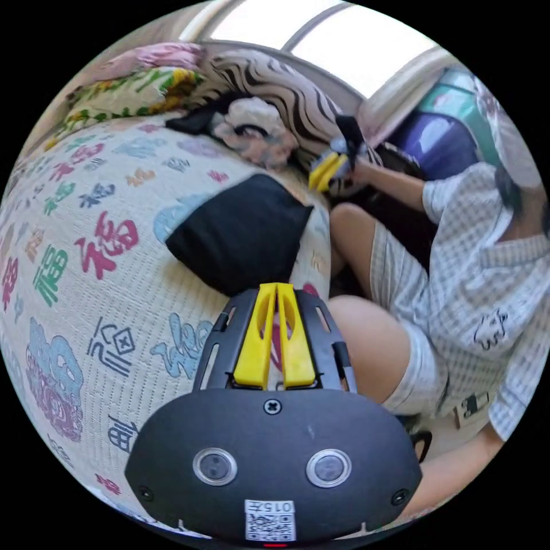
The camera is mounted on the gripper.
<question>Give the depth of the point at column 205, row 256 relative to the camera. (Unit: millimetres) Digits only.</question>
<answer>226</answer>
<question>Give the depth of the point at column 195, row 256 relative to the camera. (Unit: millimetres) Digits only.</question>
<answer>227</answer>
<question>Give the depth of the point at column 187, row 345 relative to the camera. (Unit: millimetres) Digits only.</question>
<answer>204</answer>
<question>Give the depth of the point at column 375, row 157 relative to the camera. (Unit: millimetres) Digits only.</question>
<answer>540</answer>
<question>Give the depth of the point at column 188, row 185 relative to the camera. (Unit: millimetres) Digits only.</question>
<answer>317</answer>
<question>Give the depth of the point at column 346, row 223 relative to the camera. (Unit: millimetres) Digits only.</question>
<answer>529</answer>
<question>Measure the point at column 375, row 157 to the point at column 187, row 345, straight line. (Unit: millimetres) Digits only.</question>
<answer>958</answer>
